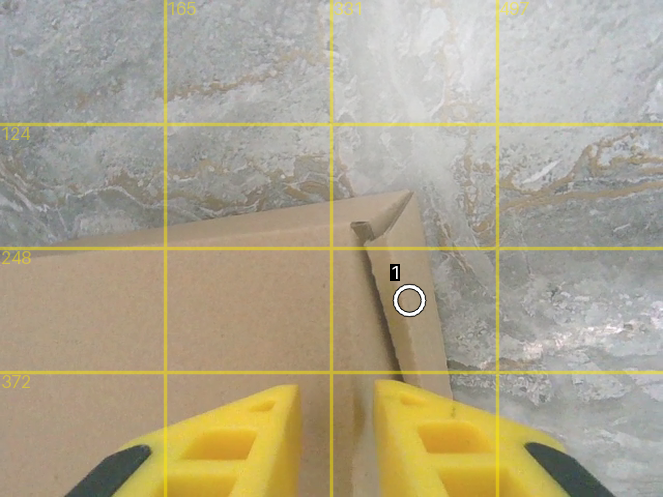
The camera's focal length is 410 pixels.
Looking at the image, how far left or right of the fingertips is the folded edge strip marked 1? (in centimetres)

Right 2.0 cm

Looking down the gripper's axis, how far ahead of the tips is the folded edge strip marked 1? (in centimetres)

About 2.4 cm

